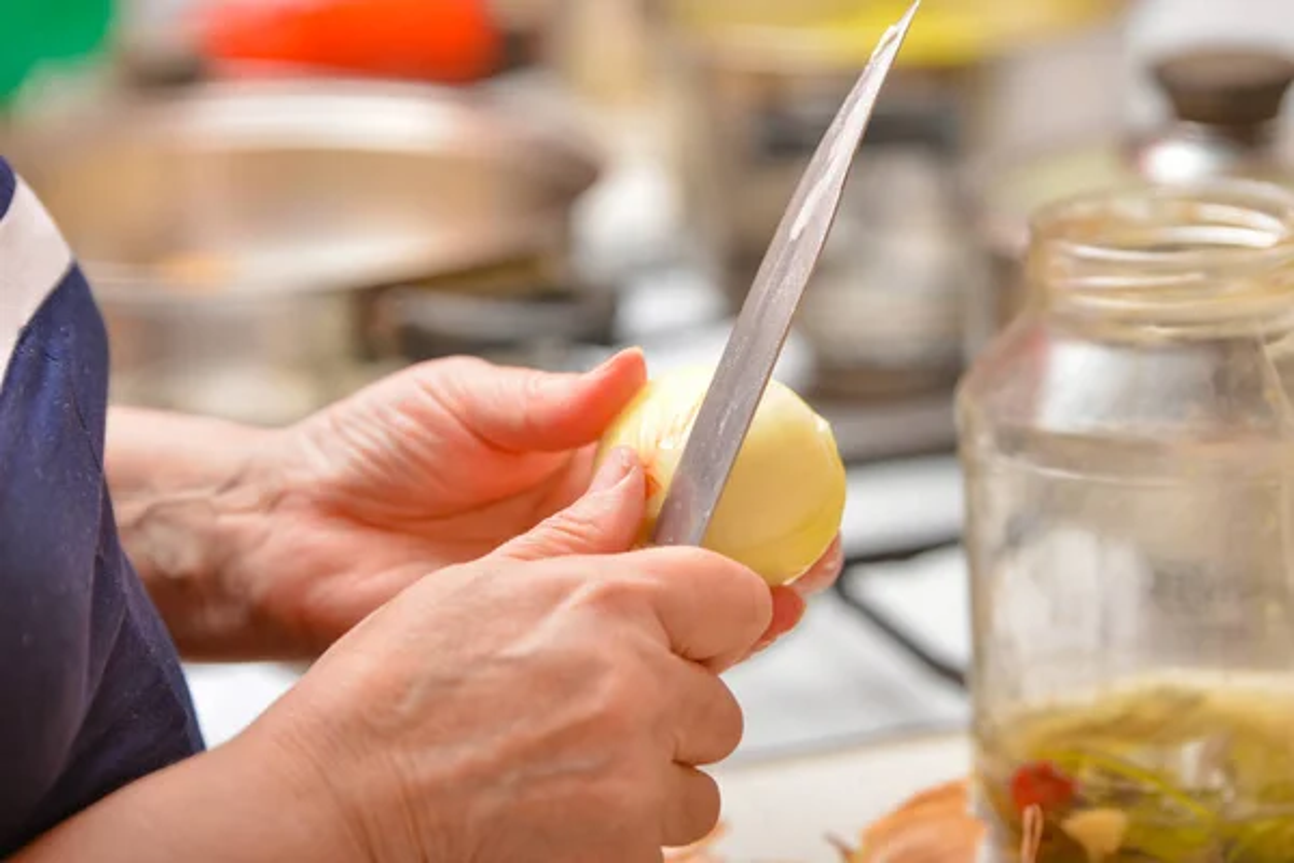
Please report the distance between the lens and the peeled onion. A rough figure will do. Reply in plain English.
807 millimeters.
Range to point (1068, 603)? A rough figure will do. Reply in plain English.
It's about 930 millimeters away.
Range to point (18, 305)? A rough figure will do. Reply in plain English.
Around 798 millimeters.
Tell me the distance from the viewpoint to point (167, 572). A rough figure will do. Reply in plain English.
I'd say 945 millimeters.
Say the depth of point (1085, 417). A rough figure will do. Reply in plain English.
That's 900 millimeters.
